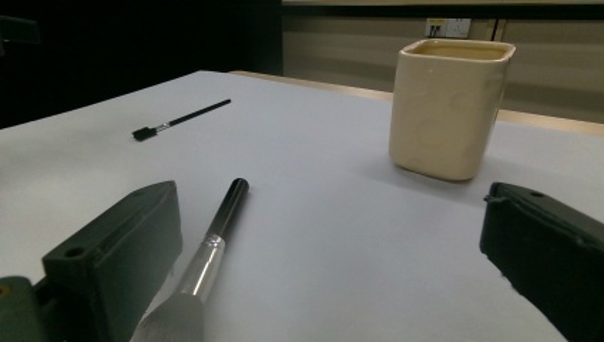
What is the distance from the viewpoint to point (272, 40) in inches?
54.00

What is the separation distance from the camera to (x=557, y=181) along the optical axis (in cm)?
27.4

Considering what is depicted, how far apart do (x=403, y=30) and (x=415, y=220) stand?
4.584ft

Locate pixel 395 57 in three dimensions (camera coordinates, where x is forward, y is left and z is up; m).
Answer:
(1.480, -0.451, 0.539)

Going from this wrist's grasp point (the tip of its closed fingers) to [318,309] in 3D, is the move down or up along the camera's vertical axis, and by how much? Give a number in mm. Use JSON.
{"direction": "down", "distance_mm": 76}

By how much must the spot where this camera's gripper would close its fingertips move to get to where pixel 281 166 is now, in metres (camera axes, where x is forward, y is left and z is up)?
(0.210, 0.030, 0.011)

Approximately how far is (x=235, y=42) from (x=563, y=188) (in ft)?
3.847

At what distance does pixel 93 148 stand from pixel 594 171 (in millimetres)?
540

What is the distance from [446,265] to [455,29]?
1374mm

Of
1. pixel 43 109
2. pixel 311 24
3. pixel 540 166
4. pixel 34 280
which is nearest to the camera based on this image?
pixel 34 280

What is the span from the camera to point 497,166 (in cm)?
30.0

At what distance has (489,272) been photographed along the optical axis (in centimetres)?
19.5

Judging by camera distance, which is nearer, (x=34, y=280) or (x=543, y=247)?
(x=543, y=247)

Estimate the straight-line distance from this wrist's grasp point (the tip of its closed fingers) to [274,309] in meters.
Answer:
0.107

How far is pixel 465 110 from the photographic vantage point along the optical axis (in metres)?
0.240

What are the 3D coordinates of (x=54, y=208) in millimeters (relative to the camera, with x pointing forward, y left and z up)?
(280, 225, -35)

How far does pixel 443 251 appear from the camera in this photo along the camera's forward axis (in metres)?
0.213

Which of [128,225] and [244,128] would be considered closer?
[128,225]

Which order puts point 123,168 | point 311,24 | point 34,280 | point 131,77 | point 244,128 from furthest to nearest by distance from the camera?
point 311,24 > point 131,77 > point 244,128 > point 123,168 > point 34,280

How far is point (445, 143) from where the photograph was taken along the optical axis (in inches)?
10.24

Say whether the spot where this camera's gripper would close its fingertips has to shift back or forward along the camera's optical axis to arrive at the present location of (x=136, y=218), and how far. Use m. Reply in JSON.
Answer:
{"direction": "back", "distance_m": 0.046}

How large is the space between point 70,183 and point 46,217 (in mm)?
56

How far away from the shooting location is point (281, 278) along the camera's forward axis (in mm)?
202

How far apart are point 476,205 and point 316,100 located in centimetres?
30.0

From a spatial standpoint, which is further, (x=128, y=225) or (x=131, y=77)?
(x=131, y=77)

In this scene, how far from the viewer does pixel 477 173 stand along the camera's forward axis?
0.959 ft

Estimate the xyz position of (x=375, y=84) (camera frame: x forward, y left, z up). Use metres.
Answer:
(1.603, -0.384, 0.442)
